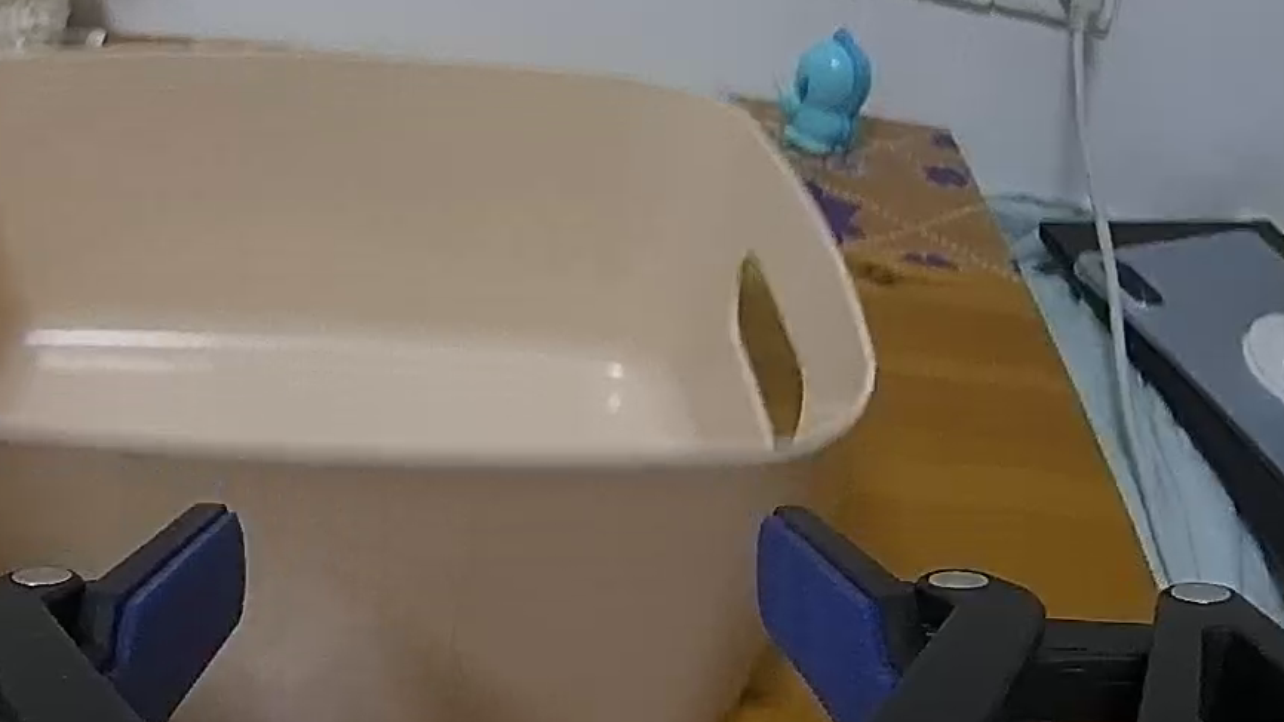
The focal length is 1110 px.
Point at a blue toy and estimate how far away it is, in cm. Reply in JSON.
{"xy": [832, 76], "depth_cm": 60.3}
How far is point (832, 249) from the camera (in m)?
0.28
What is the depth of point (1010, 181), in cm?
70.3
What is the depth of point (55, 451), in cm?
19.6
